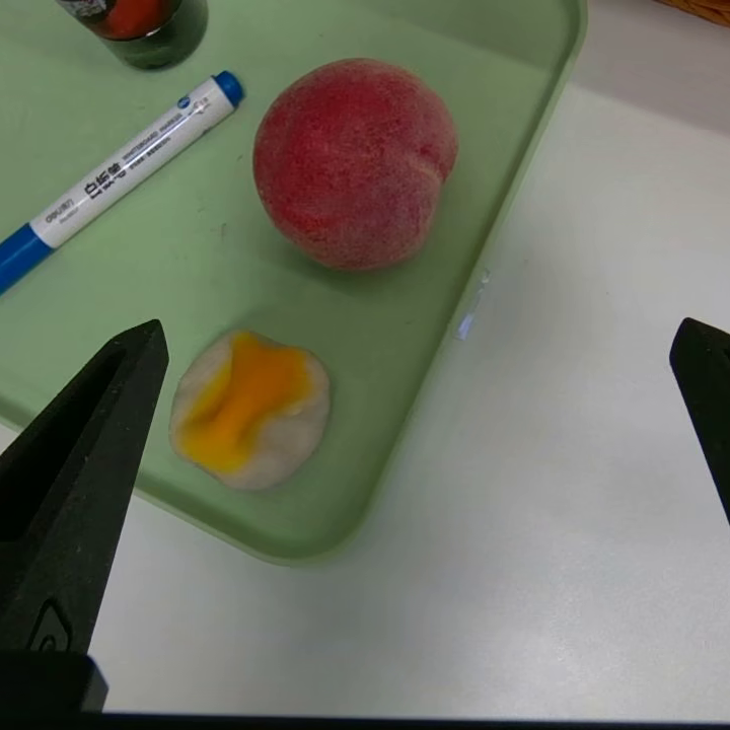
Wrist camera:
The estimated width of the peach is 6.5 cm.
